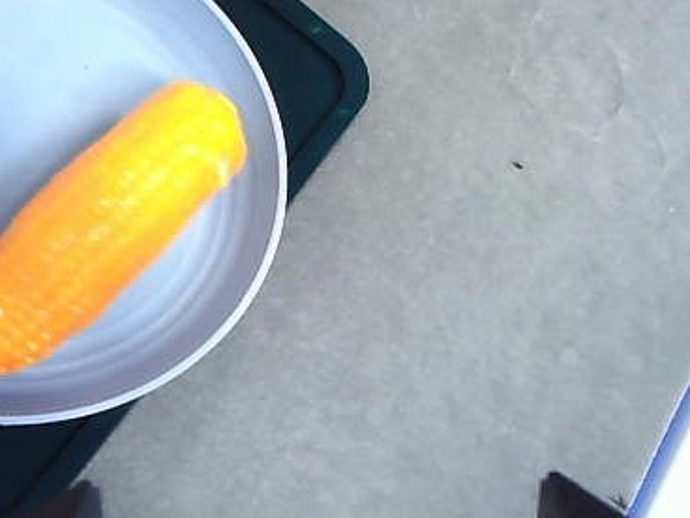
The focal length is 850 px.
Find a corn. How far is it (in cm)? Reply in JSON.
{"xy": [107, 214], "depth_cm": 30.7}
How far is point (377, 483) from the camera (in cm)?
36.2
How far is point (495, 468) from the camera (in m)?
0.378
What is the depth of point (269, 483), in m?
0.350
